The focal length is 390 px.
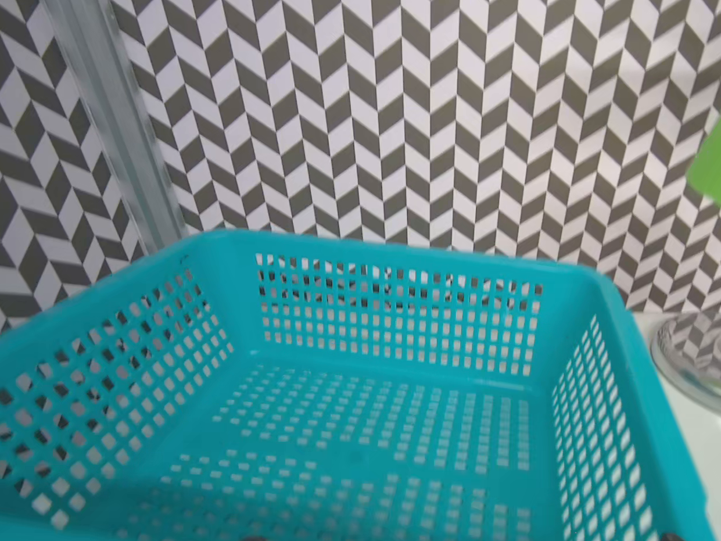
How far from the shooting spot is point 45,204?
14.99 inches

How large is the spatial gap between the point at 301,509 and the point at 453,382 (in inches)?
6.31

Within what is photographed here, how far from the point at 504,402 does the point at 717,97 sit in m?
0.34

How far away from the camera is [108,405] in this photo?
0.28 metres

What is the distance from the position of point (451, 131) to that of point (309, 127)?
0.14 metres

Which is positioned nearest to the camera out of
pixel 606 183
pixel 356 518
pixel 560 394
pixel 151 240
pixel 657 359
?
pixel 356 518

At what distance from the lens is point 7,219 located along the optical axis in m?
0.35

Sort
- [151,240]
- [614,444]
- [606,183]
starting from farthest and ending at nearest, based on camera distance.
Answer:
[151,240]
[606,183]
[614,444]

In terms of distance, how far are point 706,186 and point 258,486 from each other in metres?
0.35

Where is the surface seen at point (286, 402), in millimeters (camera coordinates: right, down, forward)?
(-60, 105, 335)

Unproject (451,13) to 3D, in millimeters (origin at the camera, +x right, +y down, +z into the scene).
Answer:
(84, -214, 364)

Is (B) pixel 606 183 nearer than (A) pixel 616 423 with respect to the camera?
No

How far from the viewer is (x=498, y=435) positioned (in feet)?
0.93

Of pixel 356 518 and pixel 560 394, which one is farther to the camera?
pixel 560 394

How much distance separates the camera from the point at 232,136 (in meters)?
0.44

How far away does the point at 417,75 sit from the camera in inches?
15.26

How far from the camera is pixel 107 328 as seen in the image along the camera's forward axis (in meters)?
0.30

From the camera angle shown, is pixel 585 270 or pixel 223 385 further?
pixel 223 385

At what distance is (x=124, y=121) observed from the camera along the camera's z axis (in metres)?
0.43

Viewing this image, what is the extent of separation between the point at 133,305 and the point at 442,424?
0.779ft

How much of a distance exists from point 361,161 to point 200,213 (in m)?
0.20

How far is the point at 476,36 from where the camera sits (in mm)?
367

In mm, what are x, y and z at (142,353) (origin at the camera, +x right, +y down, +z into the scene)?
(-154, 58, 308)
